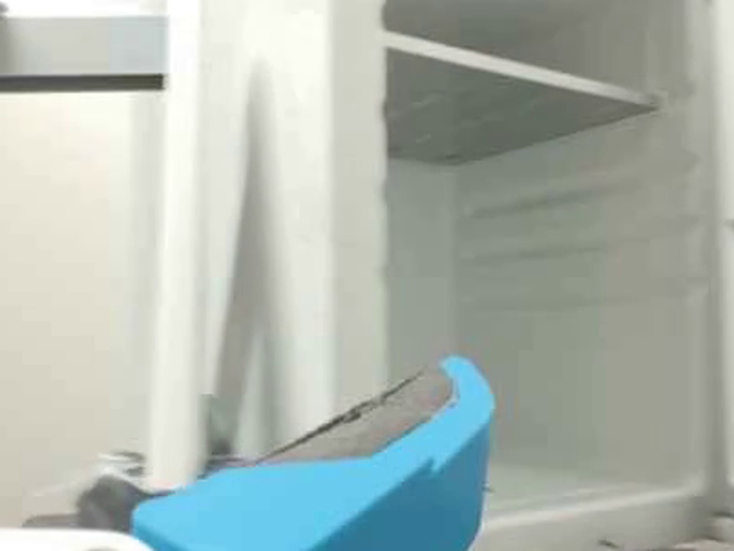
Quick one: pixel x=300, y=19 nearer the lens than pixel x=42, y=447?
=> yes
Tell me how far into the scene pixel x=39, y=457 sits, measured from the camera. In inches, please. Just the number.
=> 40.6
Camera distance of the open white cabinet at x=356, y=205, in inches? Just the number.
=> 16.3
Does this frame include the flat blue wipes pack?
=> no
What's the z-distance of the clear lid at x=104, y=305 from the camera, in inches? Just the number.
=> no clear lid visible
